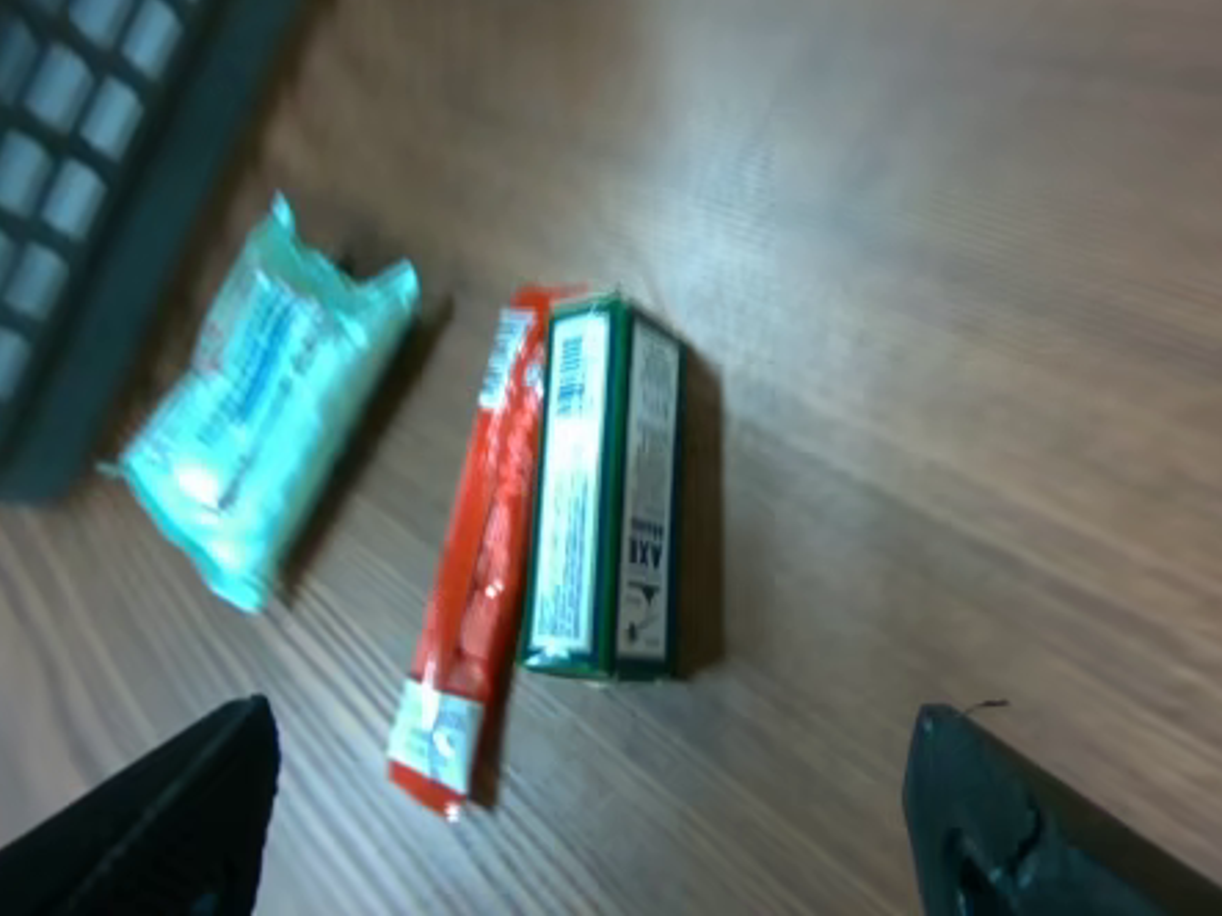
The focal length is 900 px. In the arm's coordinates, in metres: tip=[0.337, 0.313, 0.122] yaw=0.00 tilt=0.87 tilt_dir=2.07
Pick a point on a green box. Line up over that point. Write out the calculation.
Green box: at (602, 597)
Where the gripper would land: (872, 723)
Error right in the picture ~ -0.051 m
Error up in the picture ~ 0.027 m
Picture right, in the arm's axes = (cos(yaw), sin(yaw)) = (cos(0.00), sin(0.00)) = (1.000, 0.000)
Picture up, in the arm's axes = (-sin(yaw), cos(yaw)) = (0.000, 1.000)
Move = error right * picture right + error up * picture up = -0.051 * (1.000, 0.000) + 0.027 * (0.000, 1.000) = (-0.051, 0.027) m
New position = tip + move = (0.337, 0.313) + (-0.051, 0.027) = (0.286, 0.340) m
Length of the move = sqrt((-0.051)**2 + 0.027**2) = 0.058 m
Already lined up (within 0.02 m)? 0.058 >= 0.02, so no
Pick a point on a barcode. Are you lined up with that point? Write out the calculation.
Barcode: at (517, 321)
Where the gripper would land: (872, 723)
Error right in the picture ~ -0.095 m
Error up in the picture ~ 0.115 m
Picture right, in the arm's axes = (cos(yaw), sin(yaw)) = (cos(0.00), sin(0.00)) = (1.000, 0.000)
Picture up, in the arm's axes = (-sin(yaw), cos(yaw)) = (0.000, 1.000)
Move = error right * picture right + error up * picture up = -0.095 * (1.000, 0.000) + 0.115 * (0.000, 1.000) = (-0.095, 0.115) m
New position = tip + move = (0.337, 0.313) + (-0.095, 0.115) = (0.242, 0.428) m
Length of the move = sqrt((-0.095)**2 + 0.115**2) = 0.149 m
Lined up (within 0.02 m)? 0.149 >= 0.02, so no
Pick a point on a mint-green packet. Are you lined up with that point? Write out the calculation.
Mint-green packet: at (227, 462)
Where the gripper would land: (872, 723)
Error right in the picture ~ -0.198 m
Error up in the picture ~ 0.080 m
Picture right, in the arm's axes = (cos(yaw), sin(yaw)) = (cos(0.00), sin(0.00)) = (1.000, 0.000)
Picture up, in the arm's axes = (-sin(yaw), cos(yaw)) = (0.000, 1.000)
Move = error right * picture right + error up * picture up = -0.198 * (1.000, 0.000) + 0.080 * (0.000, 1.000) = (-0.198, 0.080) m
New position = tip + move = (0.337, 0.313) + (-0.198, 0.080) = (0.139, 0.393) m
Length of the move = sqrt((-0.198)**2 + 0.080**2) = 0.214 m
Lined up (within 0.02 m)? 0.214 >= 0.02, so no
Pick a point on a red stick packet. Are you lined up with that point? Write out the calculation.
Red stick packet: at (467, 644)
Where the gripper would land: (872, 723)
Error right in the picture ~ -0.110 m
Error up in the picture ~ 0.020 m
Picture right, in the arm's axes = (cos(yaw), sin(yaw)) = (cos(0.00), sin(0.00)) = (1.000, 0.000)
Picture up, in the arm's axes = (-sin(yaw), cos(yaw)) = (0.000, 1.000)
Move = error right * picture right + error up * picture up = -0.110 * (1.000, 0.000) + 0.020 * (0.000, 1.000) = (-0.110, 0.020) m
New position = tip + move = (0.337, 0.313) + (-0.110, 0.020) = (0.227, 0.333) m
Length of the move = sqrt((-0.110)**2 + 0.020**2) = 0.112 m
Lined up (within 0.02 m)? 0.112 >= 0.02, so no
